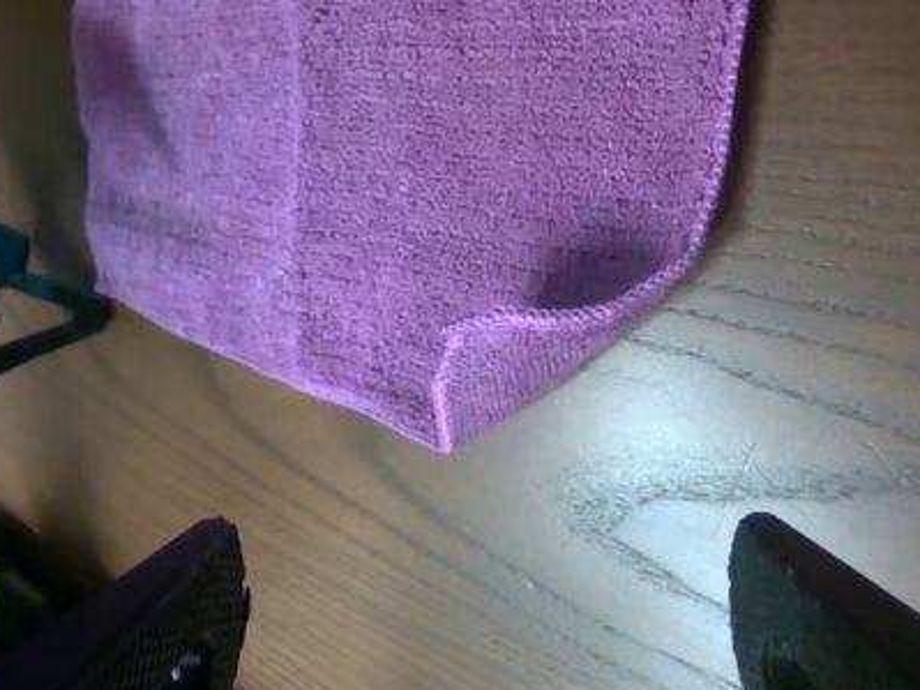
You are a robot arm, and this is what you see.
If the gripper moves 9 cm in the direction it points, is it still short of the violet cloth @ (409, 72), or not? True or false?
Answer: true
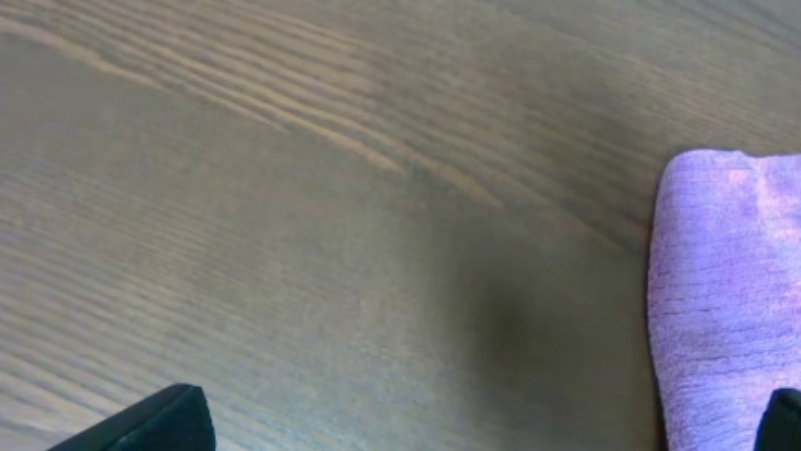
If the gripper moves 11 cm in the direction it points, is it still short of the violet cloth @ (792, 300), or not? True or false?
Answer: true
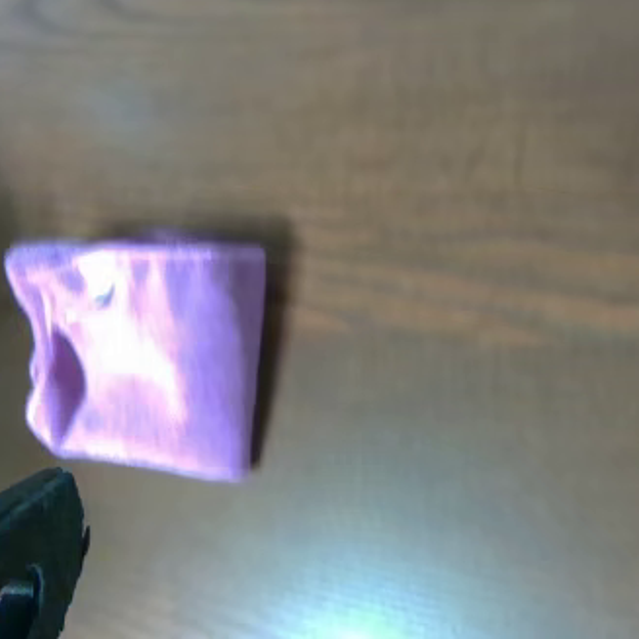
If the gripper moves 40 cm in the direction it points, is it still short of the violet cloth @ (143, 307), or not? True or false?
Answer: false
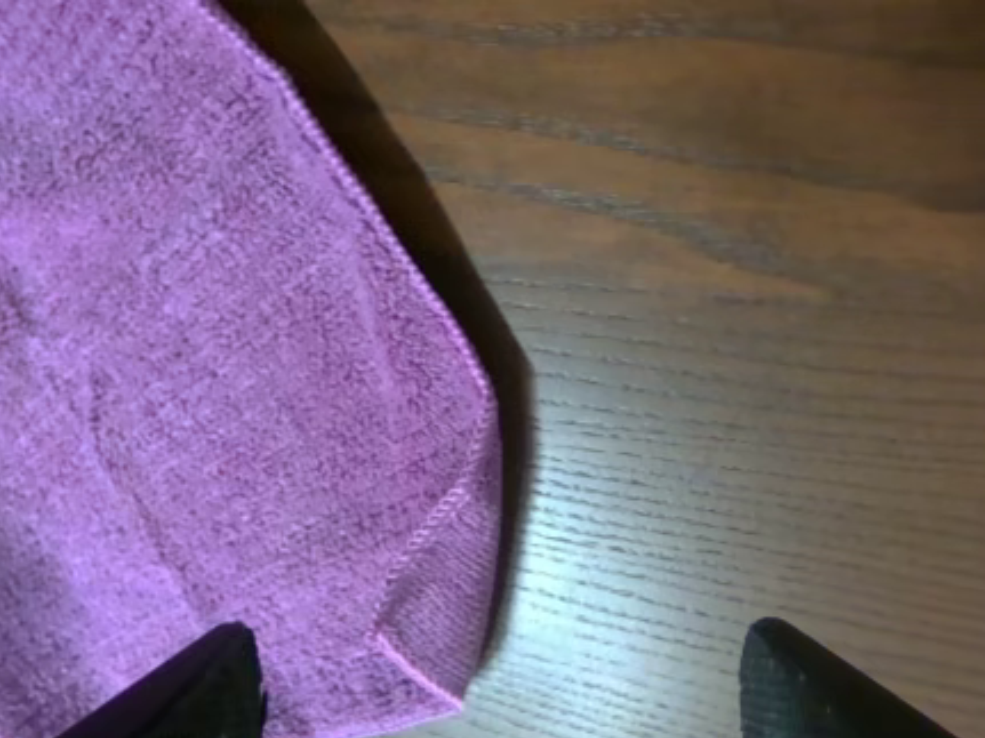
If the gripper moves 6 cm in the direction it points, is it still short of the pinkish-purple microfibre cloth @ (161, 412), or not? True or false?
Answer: true
